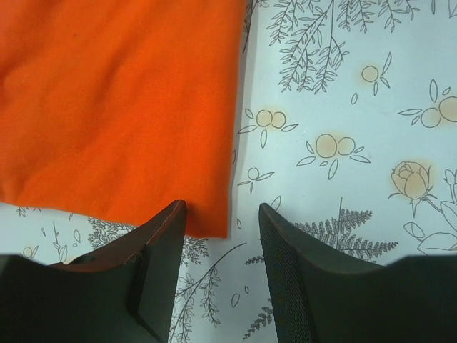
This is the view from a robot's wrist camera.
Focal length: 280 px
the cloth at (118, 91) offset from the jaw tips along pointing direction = 6.3 centimeters
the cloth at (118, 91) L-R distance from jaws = 6.2 centimeters to the left
